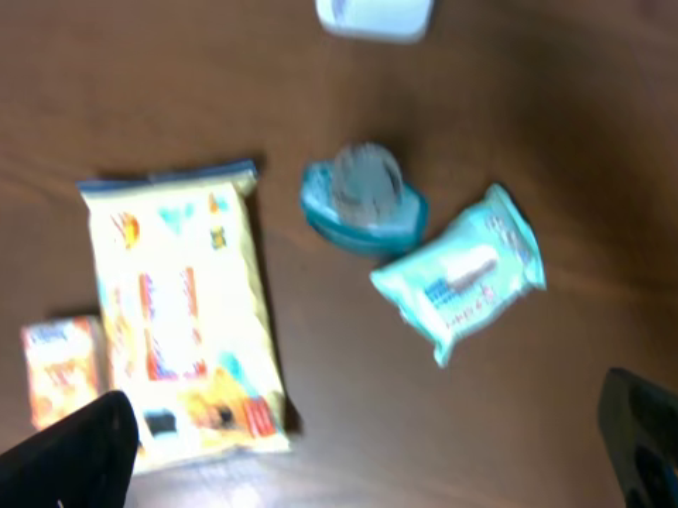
Operator: How much left-right adjustment before the fingers are lined up with the teal packet near (452, 282)? Answer in meters. Number only. Count left as positive.
Robot: -0.071
Operator: I need the approach-axis distance from the fingertips to the teal packet near (452, 282). Answer in meters. Number only.
Robot: 0.225
